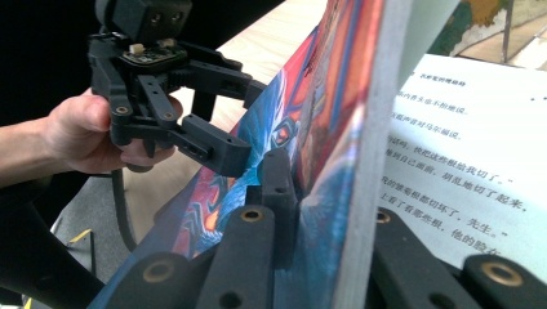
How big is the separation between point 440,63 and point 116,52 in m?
0.263

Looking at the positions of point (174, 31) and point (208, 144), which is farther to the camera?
point (174, 31)

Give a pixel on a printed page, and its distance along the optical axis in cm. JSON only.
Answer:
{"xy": [466, 147], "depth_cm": 19.0}

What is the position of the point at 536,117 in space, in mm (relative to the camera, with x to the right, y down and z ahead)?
(174, -24, 185)

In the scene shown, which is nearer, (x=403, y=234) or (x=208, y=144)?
(x=403, y=234)

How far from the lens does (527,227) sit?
0.148m

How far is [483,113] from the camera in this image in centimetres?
20.2

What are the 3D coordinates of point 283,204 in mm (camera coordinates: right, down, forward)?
(3, 15, 84)

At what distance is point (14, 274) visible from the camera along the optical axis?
1.073ft

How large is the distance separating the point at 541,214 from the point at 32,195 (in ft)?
1.391

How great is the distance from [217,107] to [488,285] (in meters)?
0.343

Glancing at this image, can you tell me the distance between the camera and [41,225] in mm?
343

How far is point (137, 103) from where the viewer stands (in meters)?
0.171

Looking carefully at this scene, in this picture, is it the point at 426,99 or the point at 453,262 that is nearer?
the point at 453,262

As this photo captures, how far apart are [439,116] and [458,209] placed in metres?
0.081

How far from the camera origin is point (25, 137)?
0.233 meters

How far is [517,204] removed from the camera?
157mm

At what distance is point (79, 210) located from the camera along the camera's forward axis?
1.585 m
